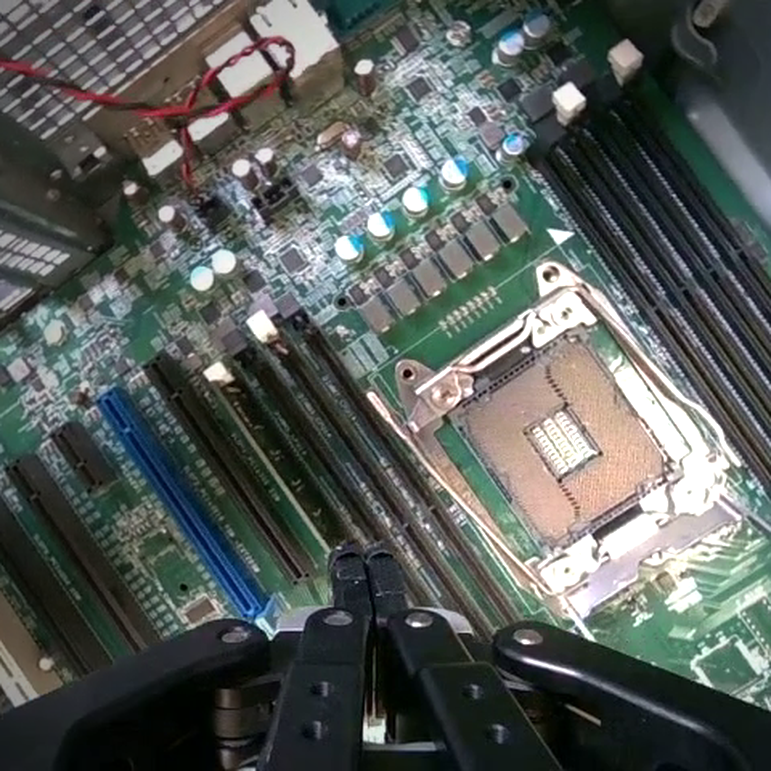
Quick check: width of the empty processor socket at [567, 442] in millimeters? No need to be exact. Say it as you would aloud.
forty-nine millimetres

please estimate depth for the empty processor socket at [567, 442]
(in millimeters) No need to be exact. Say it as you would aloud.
two hundred seven millimetres

